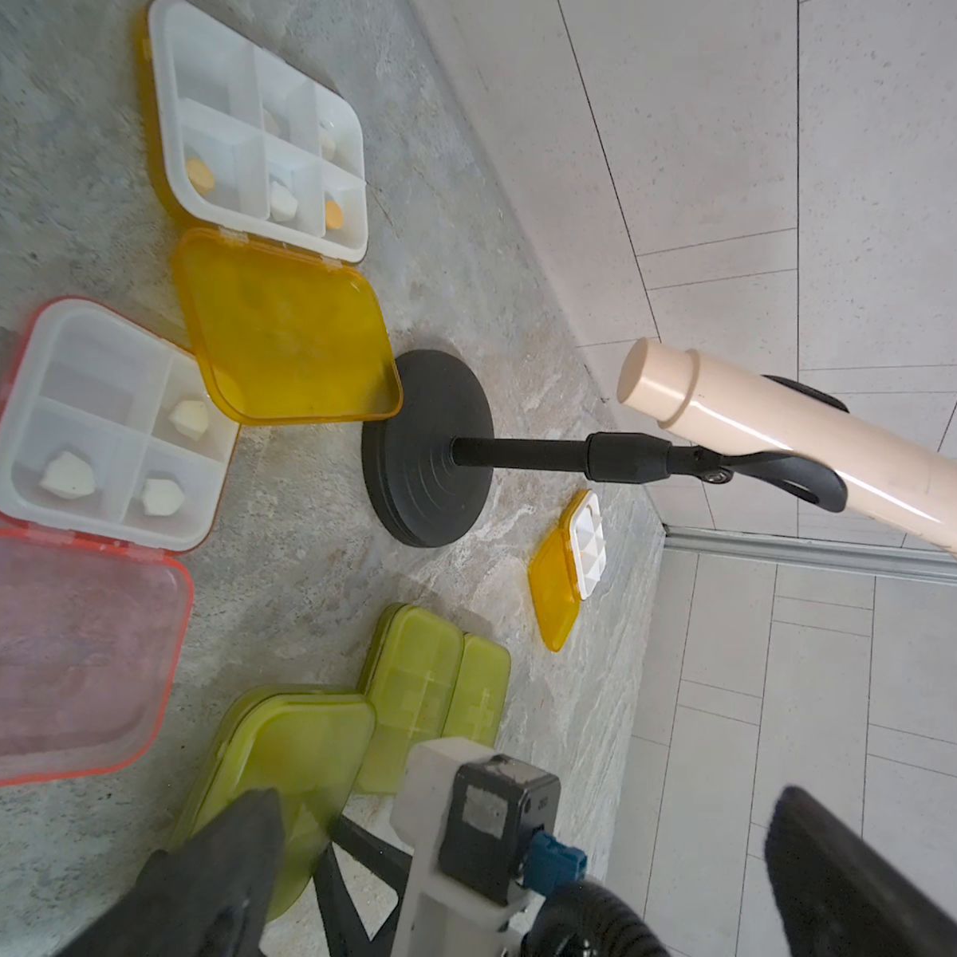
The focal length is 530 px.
For the fingers to line up with the pink lid at [42, 663], the hand should shift 153 mm to the left.
The side-to-side move that centers the gripper on the green lid at [292, 739] is 100 mm to the left.
To be level with the green lid at [292, 739], the gripper must still advance 102 mm.
From the viewpoint of this photo, the pink lid at [42, 663] is 170 mm away.
